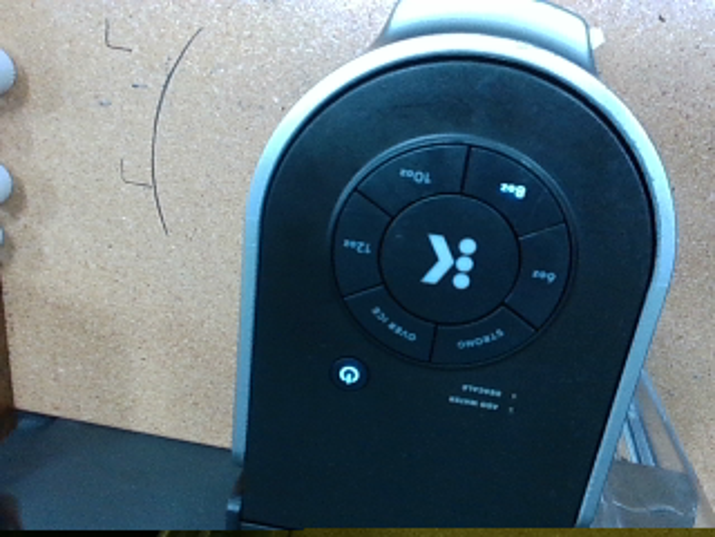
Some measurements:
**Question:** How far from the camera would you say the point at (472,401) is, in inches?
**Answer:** Around 8.2 in.

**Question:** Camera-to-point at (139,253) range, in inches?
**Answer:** Around 21.8 in.

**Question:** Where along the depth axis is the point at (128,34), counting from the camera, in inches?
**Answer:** Around 19.3 in.

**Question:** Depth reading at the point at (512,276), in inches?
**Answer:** Around 7.5 in.

